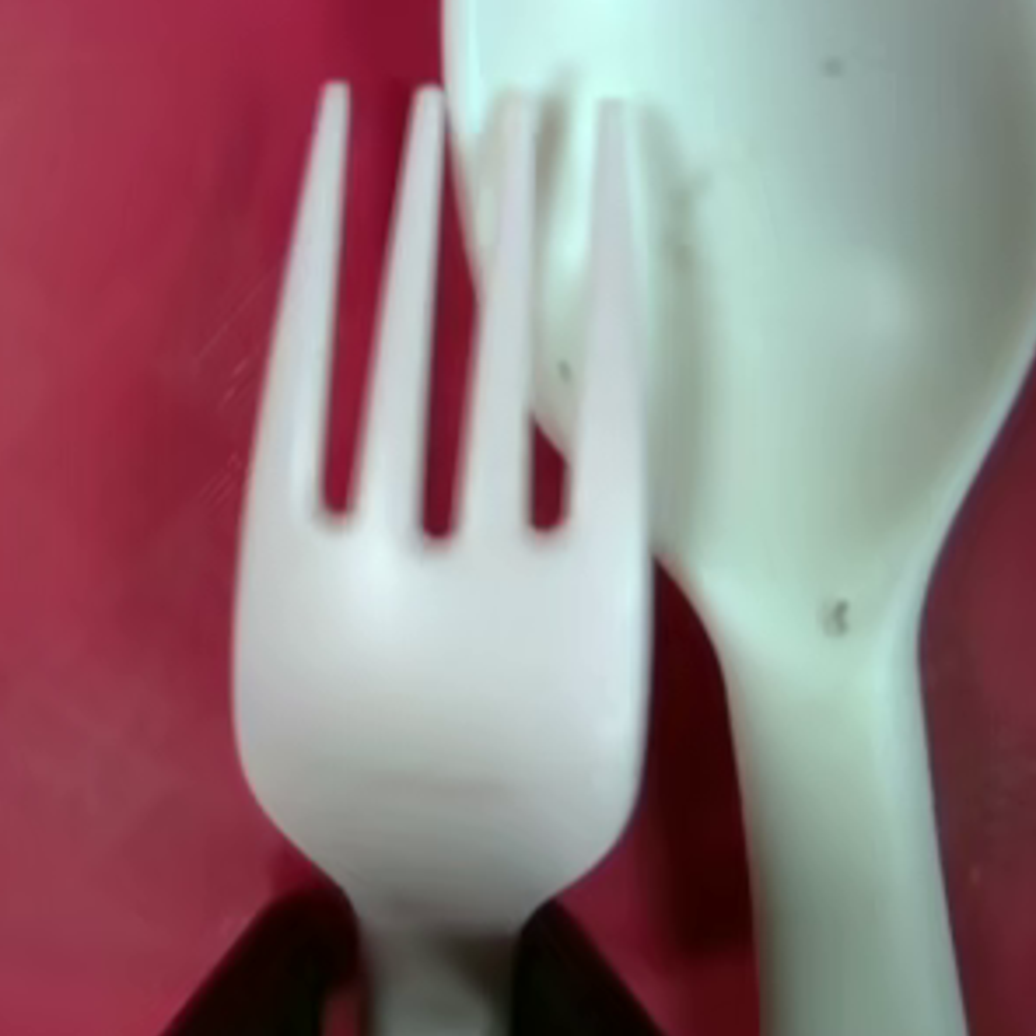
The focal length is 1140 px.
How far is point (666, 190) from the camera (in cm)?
6.5
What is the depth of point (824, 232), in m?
0.065
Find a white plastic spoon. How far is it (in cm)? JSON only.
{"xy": [810, 330], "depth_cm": 6.6}
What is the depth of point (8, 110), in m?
0.072
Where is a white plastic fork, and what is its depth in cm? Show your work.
Pixel: (442, 610)
Edge pixels: (236, 626), (649, 626)
Apparent span = 649 - 236 = 413 px
Real span ~ 2.7 cm
Depth = focal length * real span / apparent span = 1140 * 2.7 / 413 = 7.5 cm
